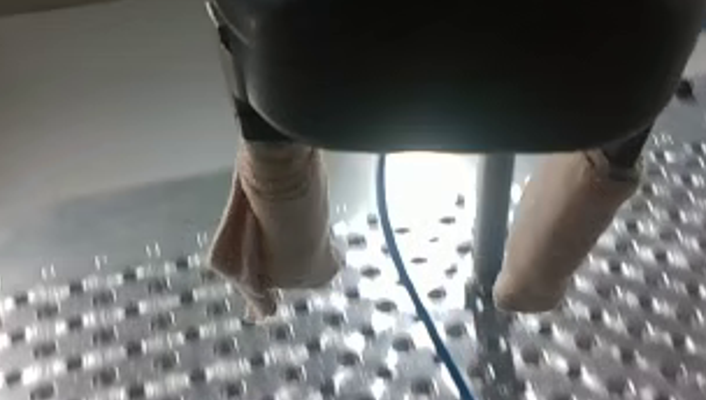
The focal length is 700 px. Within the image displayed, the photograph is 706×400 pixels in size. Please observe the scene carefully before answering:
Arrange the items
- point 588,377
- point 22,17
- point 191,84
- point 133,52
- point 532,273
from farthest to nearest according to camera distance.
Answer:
point 22,17, point 133,52, point 191,84, point 588,377, point 532,273

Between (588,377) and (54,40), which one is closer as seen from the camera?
(588,377)

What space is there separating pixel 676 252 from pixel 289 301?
15.3 centimetres

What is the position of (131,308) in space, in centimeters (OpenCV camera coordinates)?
(-8.4, 4.1, 27.0)

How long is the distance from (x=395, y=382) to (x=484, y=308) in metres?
0.05

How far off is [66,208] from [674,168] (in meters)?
0.27

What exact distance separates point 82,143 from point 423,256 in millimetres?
1620

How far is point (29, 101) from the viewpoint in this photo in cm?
191.5

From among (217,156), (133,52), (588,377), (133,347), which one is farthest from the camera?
(133,52)

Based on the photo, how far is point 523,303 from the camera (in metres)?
0.16

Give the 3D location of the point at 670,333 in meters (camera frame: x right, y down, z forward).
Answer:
(0.110, 0.047, 0.241)

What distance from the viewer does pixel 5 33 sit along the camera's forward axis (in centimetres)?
226.8

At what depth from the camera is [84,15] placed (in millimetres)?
2351

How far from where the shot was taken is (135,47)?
2141mm

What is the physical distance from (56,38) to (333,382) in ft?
7.37

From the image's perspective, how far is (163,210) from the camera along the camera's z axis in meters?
0.32

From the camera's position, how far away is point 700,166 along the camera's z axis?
1.043ft

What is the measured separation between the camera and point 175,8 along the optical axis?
235.6 centimetres

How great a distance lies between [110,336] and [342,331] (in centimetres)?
8.5

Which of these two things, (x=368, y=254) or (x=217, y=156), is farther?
(x=217, y=156)

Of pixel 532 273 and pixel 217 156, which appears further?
pixel 217 156

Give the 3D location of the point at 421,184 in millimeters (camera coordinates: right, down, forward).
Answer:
(31, -7, 319)

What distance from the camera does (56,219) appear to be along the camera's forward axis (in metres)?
0.31
